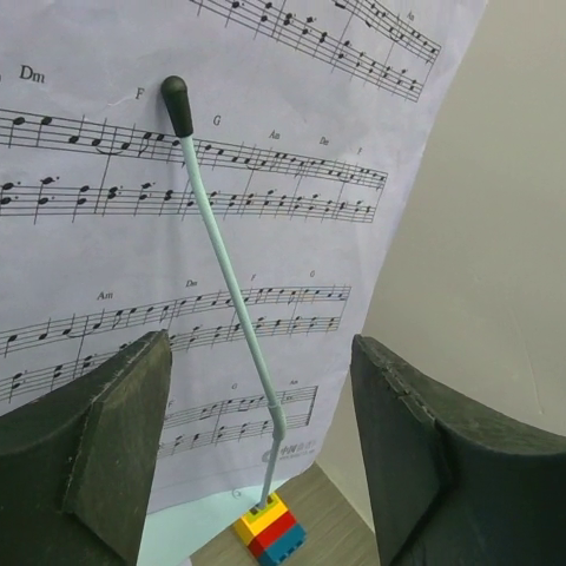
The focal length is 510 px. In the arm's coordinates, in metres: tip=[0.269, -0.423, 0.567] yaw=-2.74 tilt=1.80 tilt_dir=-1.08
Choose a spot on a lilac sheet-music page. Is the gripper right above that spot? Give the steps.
Lilac sheet-music page: at (63, 236)
Where the gripper would land: (166, 527)
Offset right in the picture ≈ -0.056 m
Offset up in the picture ≈ -0.010 m (as if seen from straight overhead; perspective puts the point's pixel above the landing spot)
Picture right, in the arm's axes = (cos(yaw), sin(yaw)) = (cos(-2.74), sin(-2.74)) = (-0.920, -0.391)
Picture up, in the arm's axes = (-sin(yaw), cos(yaw)) = (0.391, -0.920)
Move = offset right × picture right + offset up × picture up = -0.056 × (-0.920, -0.391) + (-0.010) × (0.391, -0.920) = (0.048, 0.031) m
Goal = tip + move = (0.269, -0.423) + (0.048, 0.031) = (0.317, -0.392) m
Length of the move = √(0.048² + 0.031²) = 0.057 m
Lined up (within 0.02 m)? 0.057 ≥ 0.02, so no
